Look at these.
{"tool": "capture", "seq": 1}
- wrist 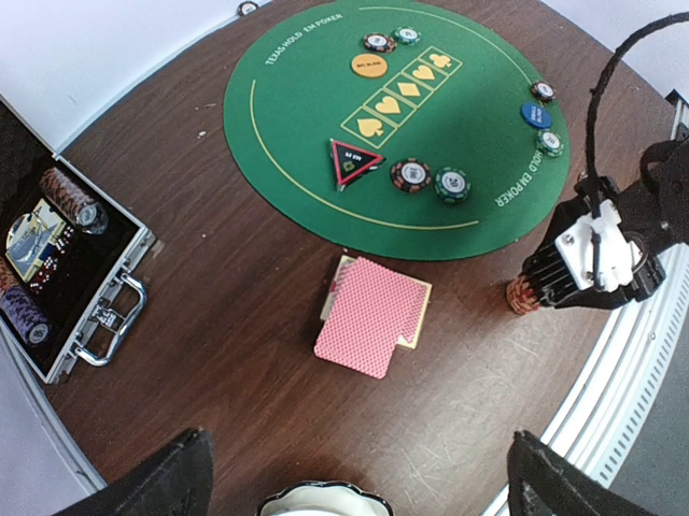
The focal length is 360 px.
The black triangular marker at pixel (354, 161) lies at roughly 38.8 centimetres from the camera.
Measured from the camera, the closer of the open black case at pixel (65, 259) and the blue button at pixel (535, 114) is the open black case.
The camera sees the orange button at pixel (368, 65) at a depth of 44.7 centimetres.
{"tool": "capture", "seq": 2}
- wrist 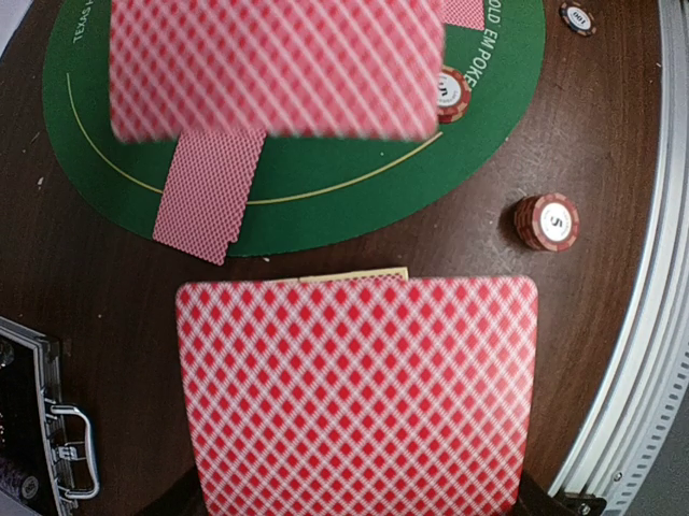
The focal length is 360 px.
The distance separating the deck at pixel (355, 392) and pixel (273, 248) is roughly 19.3 centimetres.
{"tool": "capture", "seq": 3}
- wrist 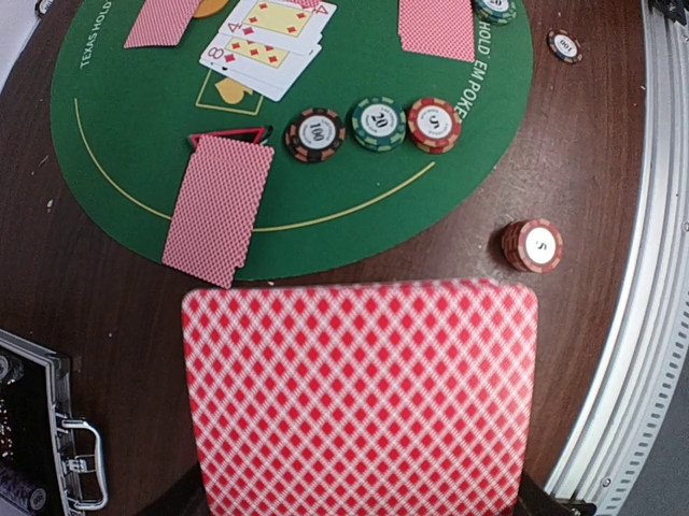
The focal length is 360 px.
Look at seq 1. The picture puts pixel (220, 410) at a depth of 31.4 centimetres.
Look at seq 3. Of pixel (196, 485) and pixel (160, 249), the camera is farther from pixel (160, 249).
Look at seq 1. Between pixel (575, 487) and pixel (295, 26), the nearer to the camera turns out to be pixel (575, 487).
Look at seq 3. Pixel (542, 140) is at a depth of 26.6 centimetres.
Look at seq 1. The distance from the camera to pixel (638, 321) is 36.1 centimetres.
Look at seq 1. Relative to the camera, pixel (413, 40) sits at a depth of 46.6 centimetres.
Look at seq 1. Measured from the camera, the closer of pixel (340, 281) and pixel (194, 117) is pixel (340, 281).
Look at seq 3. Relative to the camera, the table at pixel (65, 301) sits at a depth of 25.6 centimetres.
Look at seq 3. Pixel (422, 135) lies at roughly 24.8 centimetres from the camera.
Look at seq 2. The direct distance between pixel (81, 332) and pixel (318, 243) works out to 21.8 centimetres.
